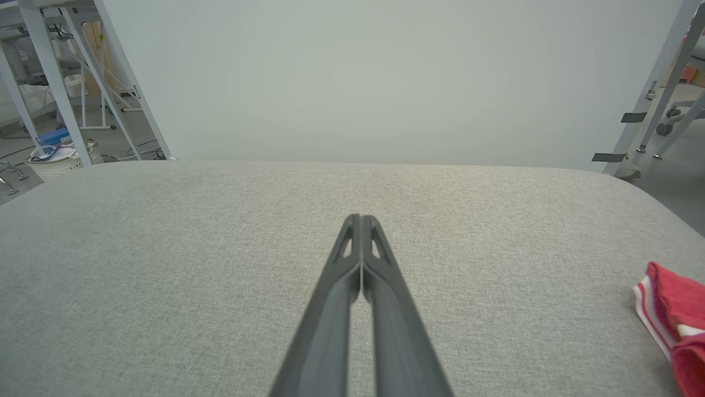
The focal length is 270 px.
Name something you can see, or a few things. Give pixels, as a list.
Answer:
- garment [675, 317]

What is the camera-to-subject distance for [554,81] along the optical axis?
1.724ft

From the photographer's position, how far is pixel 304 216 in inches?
13.03

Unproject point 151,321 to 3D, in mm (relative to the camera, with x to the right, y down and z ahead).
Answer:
(-174, 108, 230)

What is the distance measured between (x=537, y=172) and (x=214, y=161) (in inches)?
22.22

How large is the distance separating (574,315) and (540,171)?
0.281m

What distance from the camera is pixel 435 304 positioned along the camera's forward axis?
0.228m

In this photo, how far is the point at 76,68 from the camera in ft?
6.496

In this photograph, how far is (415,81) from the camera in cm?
57.6

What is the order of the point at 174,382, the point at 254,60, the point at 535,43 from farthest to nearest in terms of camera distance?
the point at 254,60, the point at 535,43, the point at 174,382

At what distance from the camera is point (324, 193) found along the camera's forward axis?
37.4 centimetres

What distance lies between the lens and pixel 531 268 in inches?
9.94

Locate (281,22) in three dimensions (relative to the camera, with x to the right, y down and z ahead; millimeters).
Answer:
(-147, -367, 558)

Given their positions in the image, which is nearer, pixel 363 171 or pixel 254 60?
pixel 363 171

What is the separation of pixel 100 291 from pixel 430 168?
1.466 ft

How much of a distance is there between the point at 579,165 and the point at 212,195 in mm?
771

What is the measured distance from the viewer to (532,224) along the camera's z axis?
30.4cm

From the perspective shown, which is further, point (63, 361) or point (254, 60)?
point (254, 60)
